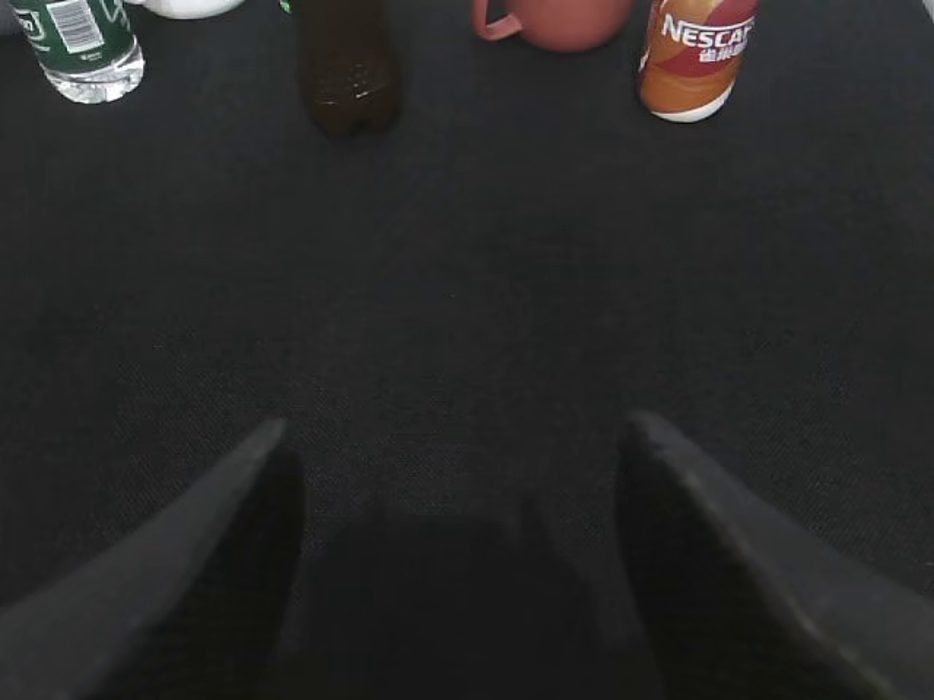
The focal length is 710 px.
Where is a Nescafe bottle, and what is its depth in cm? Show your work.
Location: (699, 60)
Opposite edges: (644, 47), (739, 66)
Span in pixels = √((739 − 644)² + (66 − 47)²) = 97 px
Actual span ≈ 5.1 cm
Depth = focal length × actual span / span in pixels = 710 × 5.1 / 97 = 37.3 cm
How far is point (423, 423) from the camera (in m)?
0.29
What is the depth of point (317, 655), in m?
0.24
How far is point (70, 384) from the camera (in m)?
0.31
